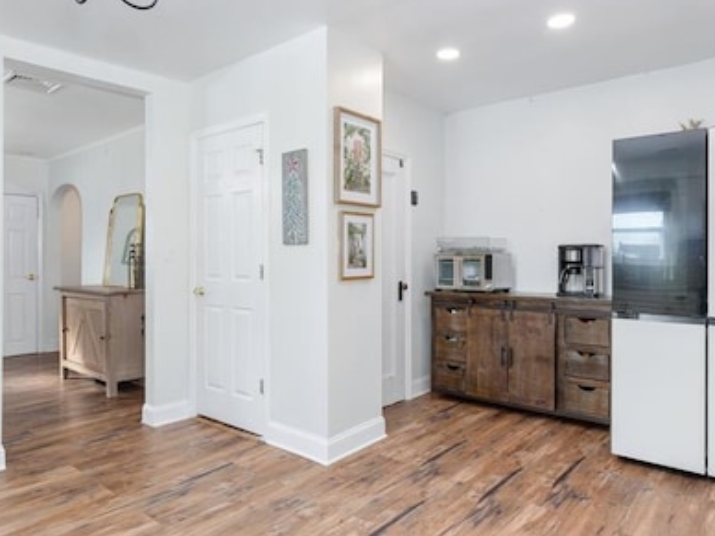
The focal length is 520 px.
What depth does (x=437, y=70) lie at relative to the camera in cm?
389

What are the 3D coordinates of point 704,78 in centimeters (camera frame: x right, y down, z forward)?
(251, -137, 363)

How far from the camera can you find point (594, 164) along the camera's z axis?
4.16 metres

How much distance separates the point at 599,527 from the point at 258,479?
5.89 feet

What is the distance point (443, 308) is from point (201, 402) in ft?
7.04

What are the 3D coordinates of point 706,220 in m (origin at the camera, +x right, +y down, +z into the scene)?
(1.94, -0.27, 2.79)

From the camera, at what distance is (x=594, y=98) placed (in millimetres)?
4149

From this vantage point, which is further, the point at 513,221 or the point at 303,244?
the point at 513,221

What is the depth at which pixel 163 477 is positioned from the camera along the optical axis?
9.92 ft

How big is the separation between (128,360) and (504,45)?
4190mm

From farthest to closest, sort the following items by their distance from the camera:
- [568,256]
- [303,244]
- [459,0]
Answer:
[568,256]
[303,244]
[459,0]

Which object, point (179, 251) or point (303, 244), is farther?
point (179, 251)

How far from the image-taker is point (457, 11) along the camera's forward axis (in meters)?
2.91

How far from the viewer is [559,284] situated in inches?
165

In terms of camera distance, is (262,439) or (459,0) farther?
(262,439)

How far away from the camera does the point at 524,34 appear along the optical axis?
321 cm

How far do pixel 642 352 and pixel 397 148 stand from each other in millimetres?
2506

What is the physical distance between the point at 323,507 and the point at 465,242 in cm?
263

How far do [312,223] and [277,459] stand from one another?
58.8 inches

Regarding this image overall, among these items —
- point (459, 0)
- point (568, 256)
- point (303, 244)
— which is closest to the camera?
point (459, 0)

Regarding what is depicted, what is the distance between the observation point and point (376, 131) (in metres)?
3.52

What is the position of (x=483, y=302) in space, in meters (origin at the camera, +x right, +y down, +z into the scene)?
(1.05, 0.29, 4.24)

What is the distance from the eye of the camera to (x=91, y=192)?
663cm
